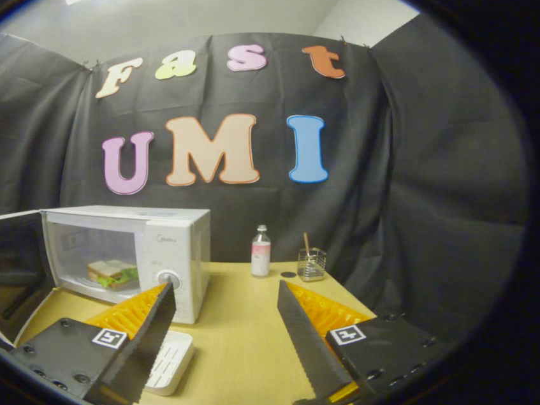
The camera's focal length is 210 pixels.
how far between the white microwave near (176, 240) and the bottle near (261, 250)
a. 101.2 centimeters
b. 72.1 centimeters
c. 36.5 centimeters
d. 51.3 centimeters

c

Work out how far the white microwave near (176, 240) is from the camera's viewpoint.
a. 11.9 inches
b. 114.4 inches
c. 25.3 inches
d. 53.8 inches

a

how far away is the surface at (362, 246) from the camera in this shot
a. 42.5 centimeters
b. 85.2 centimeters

b

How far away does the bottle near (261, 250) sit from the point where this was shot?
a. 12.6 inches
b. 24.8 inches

b

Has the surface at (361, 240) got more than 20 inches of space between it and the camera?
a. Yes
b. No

a

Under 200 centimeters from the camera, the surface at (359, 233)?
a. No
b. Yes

b

